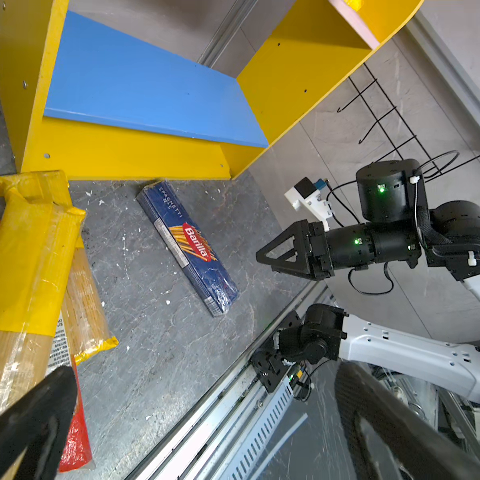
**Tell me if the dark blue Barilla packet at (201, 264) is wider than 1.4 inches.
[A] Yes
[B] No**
A

